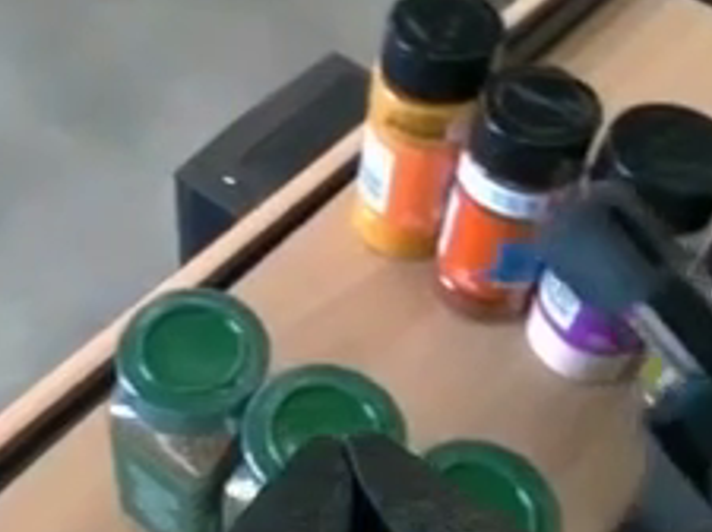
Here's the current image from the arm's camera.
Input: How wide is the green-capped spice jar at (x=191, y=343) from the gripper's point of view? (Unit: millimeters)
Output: The green-capped spice jar at (x=191, y=343): about 39 millimeters.
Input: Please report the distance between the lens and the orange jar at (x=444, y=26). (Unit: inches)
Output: About 14.9 inches.
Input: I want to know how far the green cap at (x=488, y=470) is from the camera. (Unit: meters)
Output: Roughly 0.271 meters.
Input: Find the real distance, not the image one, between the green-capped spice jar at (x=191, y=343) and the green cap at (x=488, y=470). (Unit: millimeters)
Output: It comes to 89 millimeters.
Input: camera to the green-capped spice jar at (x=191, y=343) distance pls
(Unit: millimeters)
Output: Estimated at 293 millimeters.
